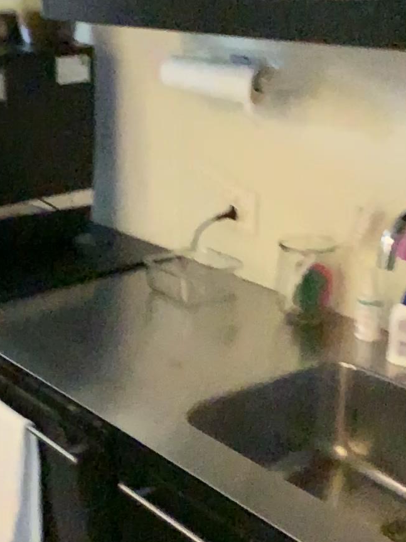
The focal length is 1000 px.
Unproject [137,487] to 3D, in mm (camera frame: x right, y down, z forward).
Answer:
(-97, 319, 1473)

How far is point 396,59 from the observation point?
63.1 inches

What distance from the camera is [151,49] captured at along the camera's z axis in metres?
2.22

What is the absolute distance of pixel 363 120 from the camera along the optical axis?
179 centimetres

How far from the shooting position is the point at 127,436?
1.48 meters

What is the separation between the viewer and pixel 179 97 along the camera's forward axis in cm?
215

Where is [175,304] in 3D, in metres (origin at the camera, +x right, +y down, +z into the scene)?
(-0.06, 0.07, 2.02)

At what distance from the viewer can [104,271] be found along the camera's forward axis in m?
2.22

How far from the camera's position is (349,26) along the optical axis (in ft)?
4.30

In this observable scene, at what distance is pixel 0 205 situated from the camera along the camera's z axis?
2.15m

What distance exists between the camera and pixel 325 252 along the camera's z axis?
193cm

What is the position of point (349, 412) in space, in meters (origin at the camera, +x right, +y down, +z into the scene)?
(0.25, 0.24, 1.72)
